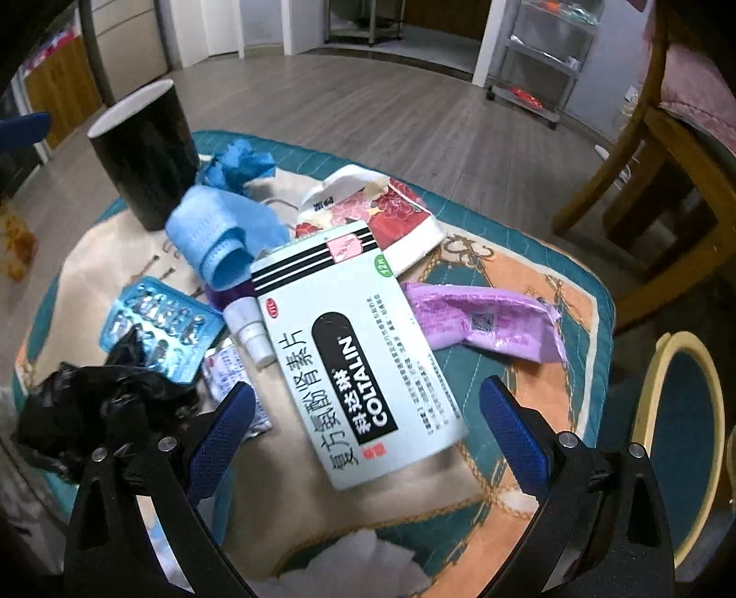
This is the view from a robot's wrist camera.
Question: The white Coltalin medicine box — how wide is it in reality?
1) 6.9cm 2) 12.4cm 3) 22.2cm 4) 39.7cm
Answer: 1)

Question: What depth would a depth sensor at the camera report for the purple wrapper at 499,320?
1) 15.3cm 2) 9.0cm 3) 5.3cm 4) 26.1cm
Answer: 1)

Question: How far is the blue blister pack from where the picture was taken?
1) 15.0cm 2) 7.3cm
Answer: 1)

